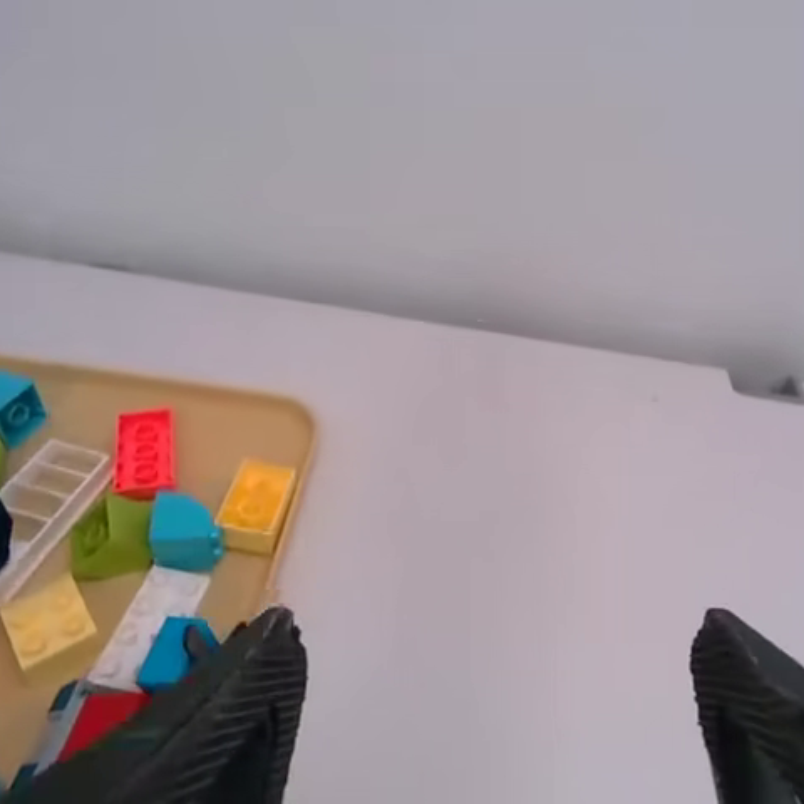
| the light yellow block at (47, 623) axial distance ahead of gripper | 6.2 inches. |
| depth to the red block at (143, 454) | 15.5 inches. |
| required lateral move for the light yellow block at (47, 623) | Left. |
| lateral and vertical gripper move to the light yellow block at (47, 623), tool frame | Left: 8.2 inches / down: 6.0 inches. |
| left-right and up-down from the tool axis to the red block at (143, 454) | Left: 8.4 inches / down: 5.0 inches. |
